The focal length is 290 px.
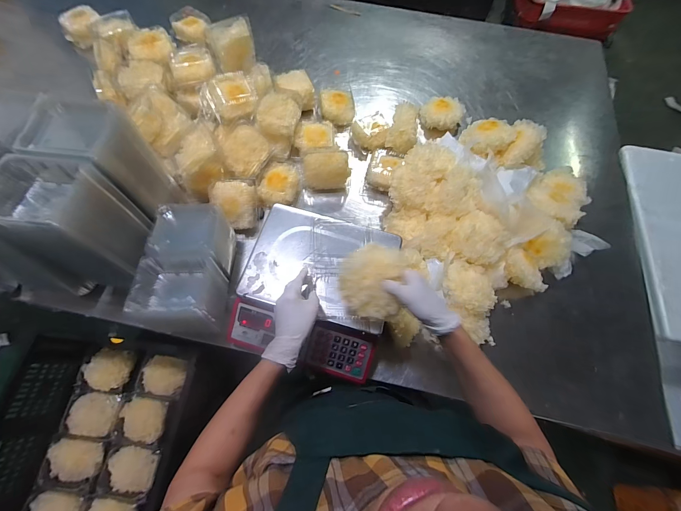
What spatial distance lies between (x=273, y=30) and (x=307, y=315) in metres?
1.062

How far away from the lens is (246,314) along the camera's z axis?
603mm

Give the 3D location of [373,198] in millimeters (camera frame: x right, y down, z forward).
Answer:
(95, -162, 837)

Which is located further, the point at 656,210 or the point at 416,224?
the point at 656,210

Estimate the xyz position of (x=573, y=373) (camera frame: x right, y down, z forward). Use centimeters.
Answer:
(51.0, 26.0, 64.5)

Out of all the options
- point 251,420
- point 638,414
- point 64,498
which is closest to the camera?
point 251,420

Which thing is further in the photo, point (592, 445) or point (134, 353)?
point (592, 445)

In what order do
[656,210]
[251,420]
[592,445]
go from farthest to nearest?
[592,445] → [656,210] → [251,420]

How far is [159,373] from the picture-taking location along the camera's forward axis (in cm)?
79.4

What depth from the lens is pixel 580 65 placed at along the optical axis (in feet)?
3.059

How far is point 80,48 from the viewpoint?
3.194ft

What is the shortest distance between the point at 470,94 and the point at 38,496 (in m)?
1.576

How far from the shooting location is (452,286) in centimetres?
63.6

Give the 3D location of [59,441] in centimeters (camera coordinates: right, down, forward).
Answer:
(-68.4, 45.1, 71.5)

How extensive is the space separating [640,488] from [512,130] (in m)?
1.442

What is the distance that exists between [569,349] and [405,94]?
0.839 meters

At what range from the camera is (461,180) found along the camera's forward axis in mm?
680

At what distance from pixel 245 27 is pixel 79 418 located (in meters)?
1.096

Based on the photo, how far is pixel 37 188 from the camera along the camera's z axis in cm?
46.9

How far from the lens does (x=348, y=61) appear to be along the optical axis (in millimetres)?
969

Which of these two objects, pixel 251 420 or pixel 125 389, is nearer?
pixel 251 420

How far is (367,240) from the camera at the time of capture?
63.3 cm

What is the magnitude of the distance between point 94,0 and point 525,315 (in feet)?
5.873
